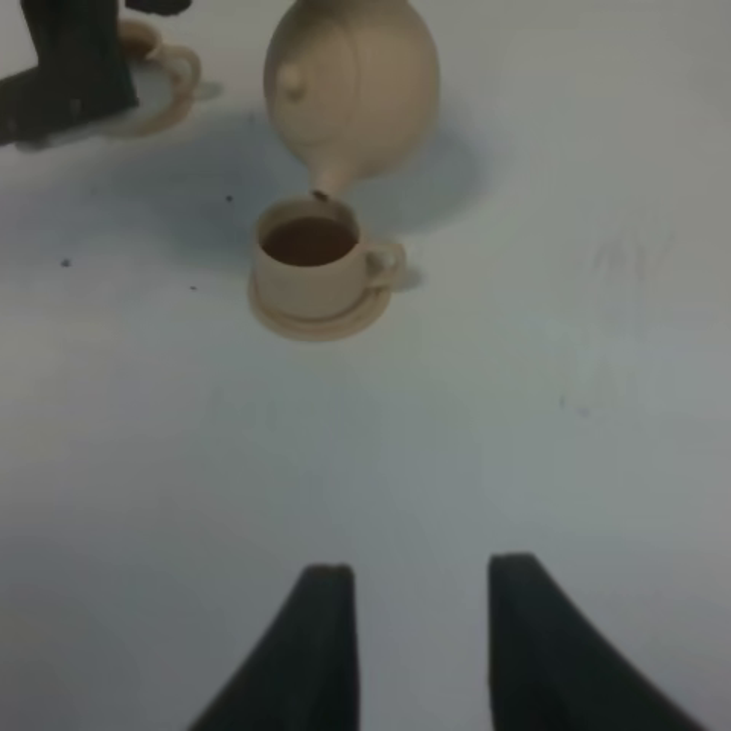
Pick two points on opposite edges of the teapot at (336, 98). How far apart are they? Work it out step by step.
Physical size ≈ 8.1 cm
Endpoints: (265, 98), (437, 98)
Size in the image = 437 − 265 = 172 px
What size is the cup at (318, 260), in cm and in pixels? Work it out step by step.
Physical size ≈ 7.7 cm
Endpoints: (255, 260), (405, 260)
Size in the image = 405 − 255 = 150 px
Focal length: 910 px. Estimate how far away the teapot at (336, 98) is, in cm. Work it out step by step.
Distance = focal length × physical size / size in the image = 910 × 8.1 / 172 = 42.9 cm
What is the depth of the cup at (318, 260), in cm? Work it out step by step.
Distance = focal length × physical size / size in the image = 910 × 7.7 / 150 = 46.7 cm
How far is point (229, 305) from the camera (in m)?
0.475
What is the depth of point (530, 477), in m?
0.406
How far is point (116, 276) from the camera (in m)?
0.489
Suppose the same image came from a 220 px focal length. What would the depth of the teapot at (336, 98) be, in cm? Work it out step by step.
Distance = focal length × physical size / size in the image = 220 × 8.1 / 172 = 10.4 cm
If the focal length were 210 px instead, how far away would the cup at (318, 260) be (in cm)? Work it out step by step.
Distance = focal length × physical size / size in the image = 210 × 7.7 / 150 = 10.8 cm
